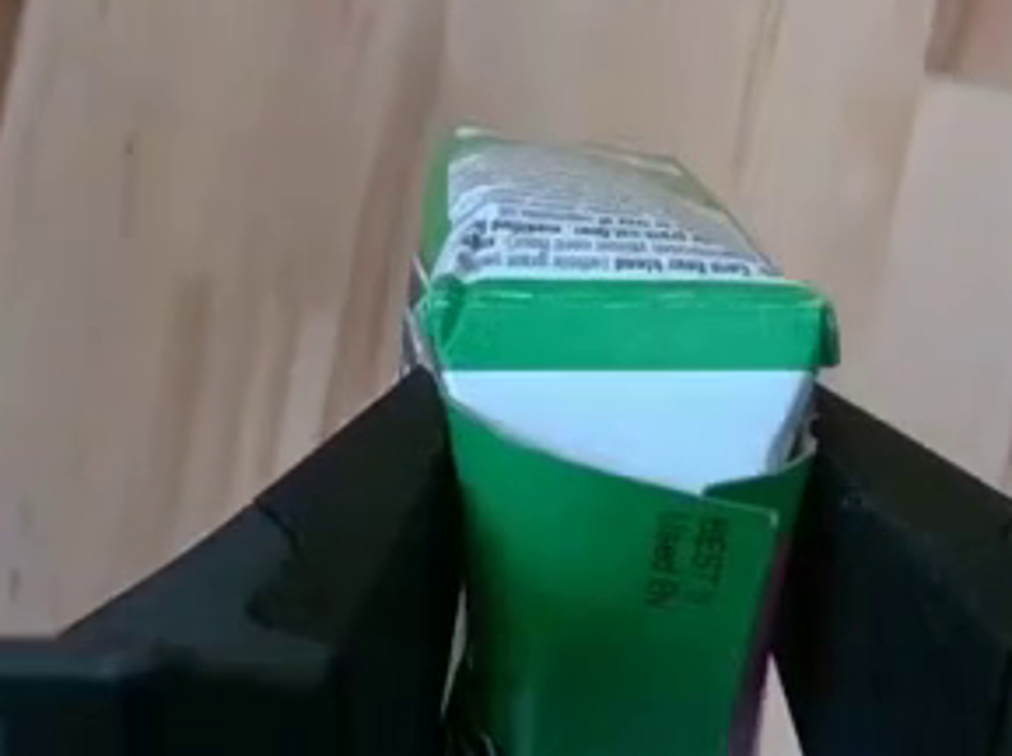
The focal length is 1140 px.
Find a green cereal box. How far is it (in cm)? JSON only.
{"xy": [607, 498], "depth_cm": 8.0}
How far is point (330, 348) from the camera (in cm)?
28.0
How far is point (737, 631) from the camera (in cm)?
8.1
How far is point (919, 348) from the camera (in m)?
0.296
